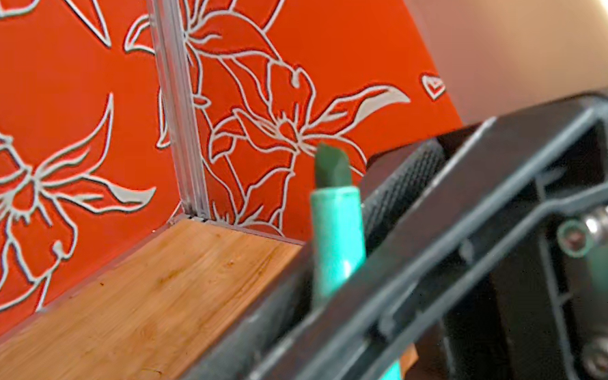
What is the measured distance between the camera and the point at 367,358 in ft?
0.208

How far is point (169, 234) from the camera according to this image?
2.700 ft

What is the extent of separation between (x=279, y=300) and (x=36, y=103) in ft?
2.241

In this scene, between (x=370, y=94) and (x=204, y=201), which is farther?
(x=204, y=201)

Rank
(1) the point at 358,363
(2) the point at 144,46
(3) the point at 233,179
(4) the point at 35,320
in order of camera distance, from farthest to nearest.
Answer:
(3) the point at 233,179 > (2) the point at 144,46 > (4) the point at 35,320 > (1) the point at 358,363

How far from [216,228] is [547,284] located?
0.784m

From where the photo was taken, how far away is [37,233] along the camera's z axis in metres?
0.688

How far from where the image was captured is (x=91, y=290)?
2.293 feet

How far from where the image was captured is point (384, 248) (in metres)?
0.071

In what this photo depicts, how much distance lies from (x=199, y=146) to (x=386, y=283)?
0.858 meters

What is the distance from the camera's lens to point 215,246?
2.578ft

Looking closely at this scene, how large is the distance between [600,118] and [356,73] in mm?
652

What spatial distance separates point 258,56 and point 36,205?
1.184 ft

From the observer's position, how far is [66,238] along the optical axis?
0.726 meters

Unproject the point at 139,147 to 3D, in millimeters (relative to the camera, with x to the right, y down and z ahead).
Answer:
(-253, -59, 818)

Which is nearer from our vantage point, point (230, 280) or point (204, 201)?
point (230, 280)

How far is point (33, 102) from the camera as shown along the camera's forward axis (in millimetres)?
663

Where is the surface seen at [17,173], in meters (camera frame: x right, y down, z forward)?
(-0.341, -0.015, 0.655)

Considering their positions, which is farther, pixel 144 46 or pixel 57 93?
pixel 144 46

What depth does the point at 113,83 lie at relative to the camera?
0.761m

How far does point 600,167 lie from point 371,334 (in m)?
0.048

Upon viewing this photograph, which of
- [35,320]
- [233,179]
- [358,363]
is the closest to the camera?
[358,363]

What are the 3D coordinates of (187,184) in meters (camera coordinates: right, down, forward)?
(-0.203, -0.006, 0.915)
